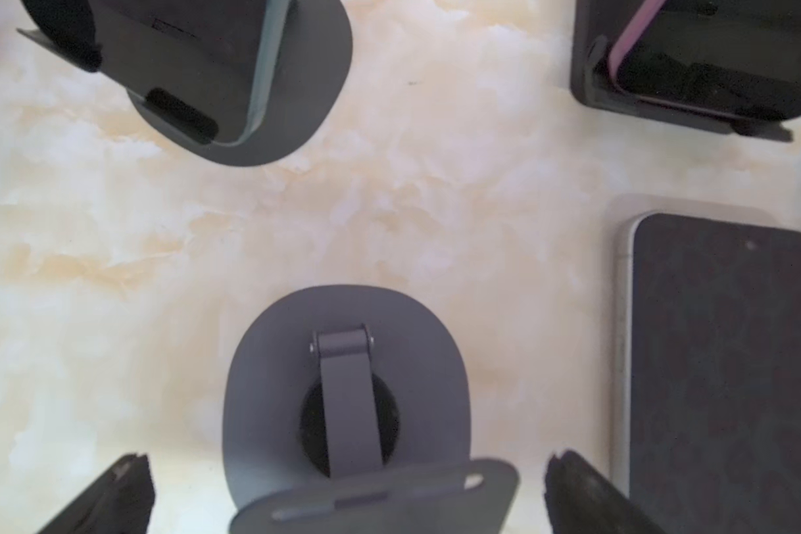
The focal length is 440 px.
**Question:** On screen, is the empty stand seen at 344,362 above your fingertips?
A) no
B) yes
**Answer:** B

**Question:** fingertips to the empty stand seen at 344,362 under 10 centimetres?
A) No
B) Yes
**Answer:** B

